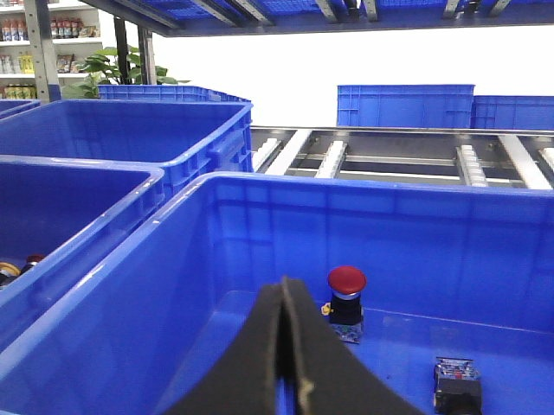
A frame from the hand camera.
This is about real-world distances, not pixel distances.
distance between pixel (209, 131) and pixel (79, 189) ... 282mm
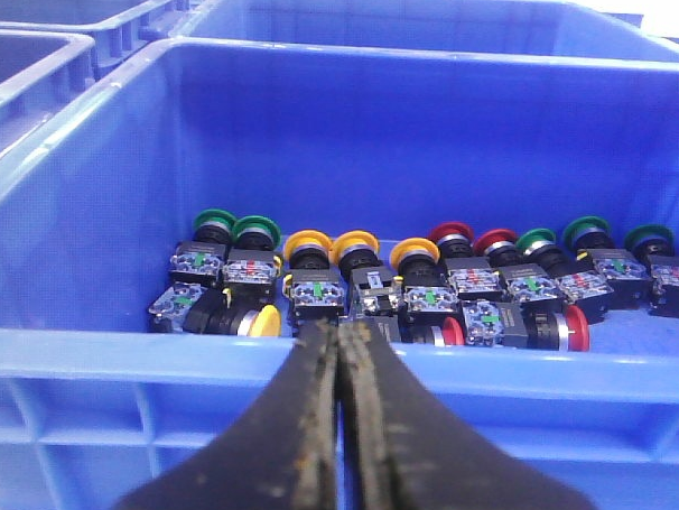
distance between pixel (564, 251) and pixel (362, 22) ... 379mm
